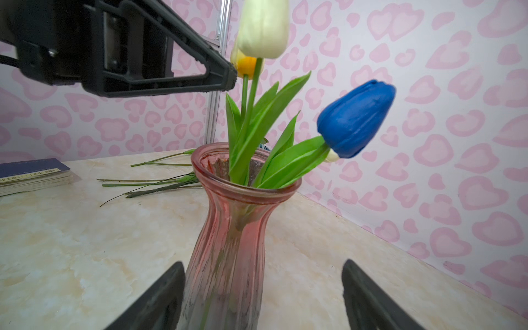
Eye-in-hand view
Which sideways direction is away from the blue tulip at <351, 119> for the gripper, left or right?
left

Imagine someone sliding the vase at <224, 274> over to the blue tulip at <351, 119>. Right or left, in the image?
right

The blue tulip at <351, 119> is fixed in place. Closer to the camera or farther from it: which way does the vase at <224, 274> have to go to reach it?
closer

